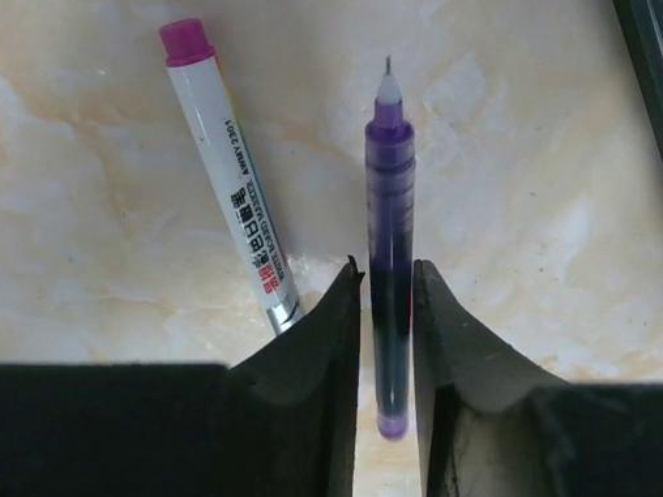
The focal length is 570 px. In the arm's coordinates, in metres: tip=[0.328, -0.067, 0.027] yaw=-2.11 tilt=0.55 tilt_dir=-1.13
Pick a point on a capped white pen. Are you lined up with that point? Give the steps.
Capped white pen: at (225, 195)
Spot straight below the gripper: (375, 250)
Gap right in the image: about -0.039 m
Gap up in the image: about 0.027 m
Image right, in the arm's axes = (cos(yaw), sin(yaw)) = (cos(-2.11), sin(-2.11)) = (-0.513, -0.858)
Image up, in the arm's axes = (-sin(yaw), cos(yaw)) = (0.858, -0.513)
Move = gap right * image right + gap up * image up = -0.039 * (-0.513, -0.858) + 0.027 * (0.858, -0.513) = (0.043, 0.020) m
Goal = tip + move = (0.328, -0.067) + (0.043, 0.020) = (0.371, -0.047) m
Distance to move = sqrt(0.043^2 + 0.020^2) = 0.047 m
Lined up (within 0.02 m)? 0.047 >= 0.02, so no
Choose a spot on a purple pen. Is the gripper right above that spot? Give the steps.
Purple pen: at (390, 174)
Spot straight below the gripper: (375, 250)
Gap right in the image: about -0.007 m (measured parallel to the ground, though from here the point appears right of the landing spot)
Gap up in the image: about 0.038 m
Image right, in the arm's axes = (cos(yaw), sin(yaw)) = (cos(-2.11), sin(-2.11)) = (-0.513, -0.858)
Image up, in the arm's axes = (-sin(yaw), cos(yaw)) = (0.858, -0.513)
Move = gap right * image right + gap up * image up = -0.007 * (-0.513, -0.858) + 0.038 * (0.858, -0.513) = (0.036, -0.013) m
Goal = tip + move = (0.328, -0.067) + (0.036, -0.013) = (0.364, -0.080) m
Distance to move = sqrt(0.036^2 + (-0.013)^2) = 0.038 m
Lined up (within 0.02 m)? 0.038 >= 0.02, so no
